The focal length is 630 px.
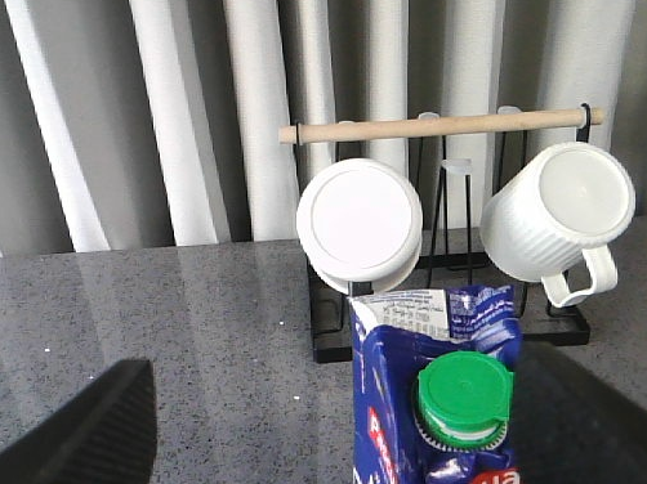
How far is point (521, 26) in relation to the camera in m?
0.600

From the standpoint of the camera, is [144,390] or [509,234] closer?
[144,390]

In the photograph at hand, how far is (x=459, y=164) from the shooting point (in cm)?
44.3

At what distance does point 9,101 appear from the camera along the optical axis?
0.631 meters

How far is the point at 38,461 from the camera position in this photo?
7.7 centimetres

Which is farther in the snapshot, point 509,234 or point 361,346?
point 509,234

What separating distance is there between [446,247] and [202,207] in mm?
254

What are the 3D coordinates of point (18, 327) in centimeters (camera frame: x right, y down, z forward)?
(-26.9, 7.6, 57.7)

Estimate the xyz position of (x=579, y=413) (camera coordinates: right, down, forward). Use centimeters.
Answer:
(3.5, 2.3, 8.6)

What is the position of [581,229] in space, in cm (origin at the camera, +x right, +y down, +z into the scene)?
(17.2, -0.8, 41.5)

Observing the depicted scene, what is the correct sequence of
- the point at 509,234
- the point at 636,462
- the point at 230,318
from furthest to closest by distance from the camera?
the point at 230,318 > the point at 509,234 > the point at 636,462

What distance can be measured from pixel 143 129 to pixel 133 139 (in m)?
0.015

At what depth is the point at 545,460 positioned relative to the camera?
9.6cm

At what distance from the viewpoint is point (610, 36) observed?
0.578 metres

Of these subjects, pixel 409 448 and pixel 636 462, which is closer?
pixel 636 462

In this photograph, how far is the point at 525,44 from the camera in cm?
61.4

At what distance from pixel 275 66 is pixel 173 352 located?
0.906 feet

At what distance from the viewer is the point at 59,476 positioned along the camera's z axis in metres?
0.076

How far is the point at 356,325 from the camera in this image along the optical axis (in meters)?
0.236

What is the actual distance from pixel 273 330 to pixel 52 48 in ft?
1.039

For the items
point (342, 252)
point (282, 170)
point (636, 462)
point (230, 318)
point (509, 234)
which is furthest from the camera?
point (282, 170)

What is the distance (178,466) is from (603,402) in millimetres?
392

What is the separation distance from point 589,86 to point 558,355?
579mm
